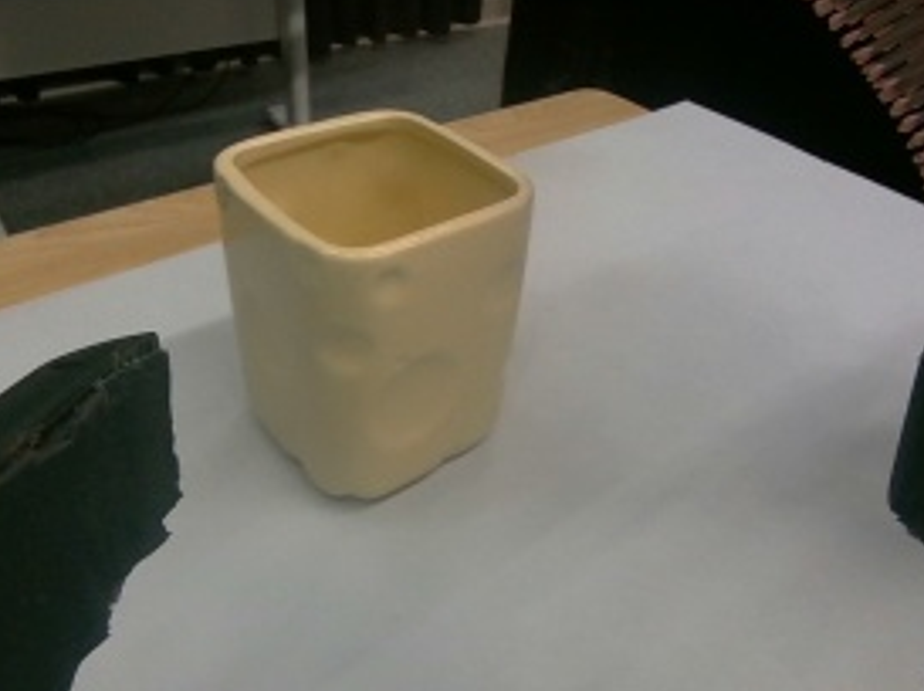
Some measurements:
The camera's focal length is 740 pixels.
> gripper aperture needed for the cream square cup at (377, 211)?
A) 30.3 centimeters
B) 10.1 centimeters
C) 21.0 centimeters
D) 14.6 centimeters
B) 10.1 centimeters
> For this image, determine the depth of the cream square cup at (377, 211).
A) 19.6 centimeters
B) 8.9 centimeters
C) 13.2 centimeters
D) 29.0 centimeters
D) 29.0 centimeters
